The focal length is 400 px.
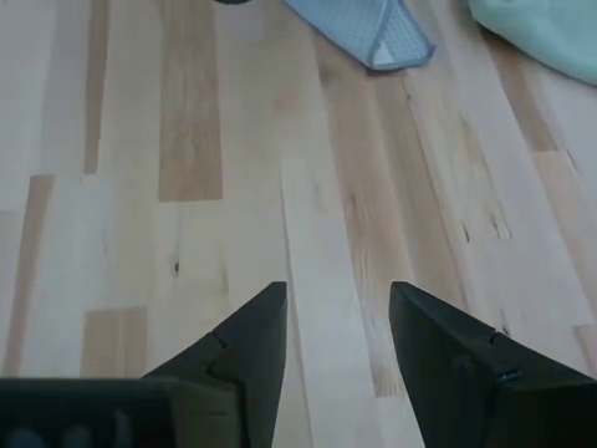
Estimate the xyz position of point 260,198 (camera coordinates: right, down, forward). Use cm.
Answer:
(-2.8, -1.9, 30.0)

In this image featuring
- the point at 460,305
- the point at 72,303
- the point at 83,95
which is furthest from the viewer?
the point at 83,95

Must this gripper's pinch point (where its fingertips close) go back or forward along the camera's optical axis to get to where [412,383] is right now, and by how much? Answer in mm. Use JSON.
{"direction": "back", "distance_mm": 20}

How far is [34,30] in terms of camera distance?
33.8cm

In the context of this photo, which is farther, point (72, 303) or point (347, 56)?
point (347, 56)

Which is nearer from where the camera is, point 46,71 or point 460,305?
point 460,305

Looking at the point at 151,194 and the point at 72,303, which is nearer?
the point at 72,303

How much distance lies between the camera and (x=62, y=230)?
0.272 metres

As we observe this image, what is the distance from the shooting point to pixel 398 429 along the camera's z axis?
248 mm

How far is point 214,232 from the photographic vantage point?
0.286 m

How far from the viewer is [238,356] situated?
0.065 metres

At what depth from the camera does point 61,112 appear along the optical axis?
0.309 metres

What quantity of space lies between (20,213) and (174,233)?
10.4cm

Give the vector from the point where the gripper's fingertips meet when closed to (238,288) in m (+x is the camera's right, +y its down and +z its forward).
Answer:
(-0.051, 0.024, 0.162)

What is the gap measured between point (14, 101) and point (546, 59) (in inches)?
18.44

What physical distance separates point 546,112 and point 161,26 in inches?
14.11

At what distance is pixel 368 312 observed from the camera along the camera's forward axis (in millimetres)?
275

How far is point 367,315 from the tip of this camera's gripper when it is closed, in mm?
175

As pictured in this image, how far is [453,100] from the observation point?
1.191ft

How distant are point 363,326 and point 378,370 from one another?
2.9cm

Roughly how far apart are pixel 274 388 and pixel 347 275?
20.5 cm

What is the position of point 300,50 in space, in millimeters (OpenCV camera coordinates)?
(2, -156, 365)

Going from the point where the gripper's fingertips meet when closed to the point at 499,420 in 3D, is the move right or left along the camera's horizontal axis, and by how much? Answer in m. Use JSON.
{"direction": "right", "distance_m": 0.018}

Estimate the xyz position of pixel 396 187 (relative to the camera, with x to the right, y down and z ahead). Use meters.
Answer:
(0.077, -0.029, 0.319)

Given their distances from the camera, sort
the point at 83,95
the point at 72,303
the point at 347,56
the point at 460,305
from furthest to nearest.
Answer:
1. the point at 347,56
2. the point at 83,95
3. the point at 460,305
4. the point at 72,303

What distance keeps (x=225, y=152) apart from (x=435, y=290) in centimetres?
18.7

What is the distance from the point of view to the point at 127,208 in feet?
0.933
